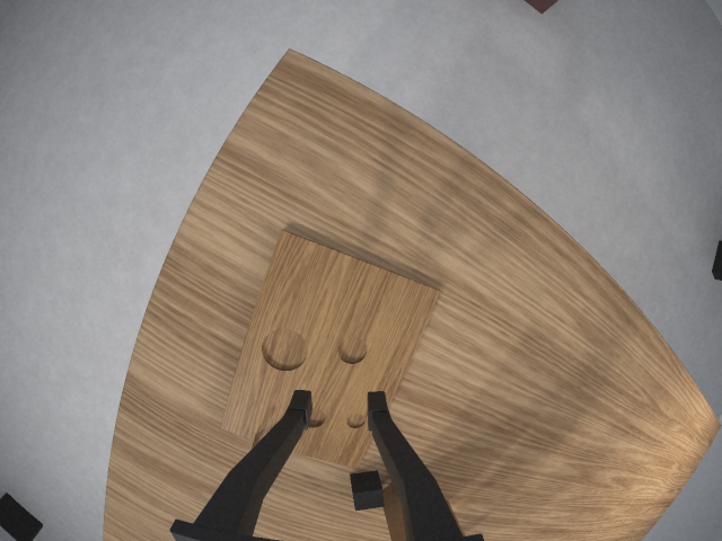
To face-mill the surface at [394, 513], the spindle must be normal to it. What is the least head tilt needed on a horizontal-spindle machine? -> 0 deg
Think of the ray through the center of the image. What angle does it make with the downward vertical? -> 10 deg
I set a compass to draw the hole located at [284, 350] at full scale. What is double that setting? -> 0.038 m
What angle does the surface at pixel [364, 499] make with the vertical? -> 90 deg
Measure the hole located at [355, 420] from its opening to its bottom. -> 0.003 m
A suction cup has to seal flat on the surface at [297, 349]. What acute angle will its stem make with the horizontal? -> 90 deg
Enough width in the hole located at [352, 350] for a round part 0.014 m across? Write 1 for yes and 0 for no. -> 1
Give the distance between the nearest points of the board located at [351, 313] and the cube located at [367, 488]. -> 0.015 m
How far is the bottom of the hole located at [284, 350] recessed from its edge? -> 0.004 m
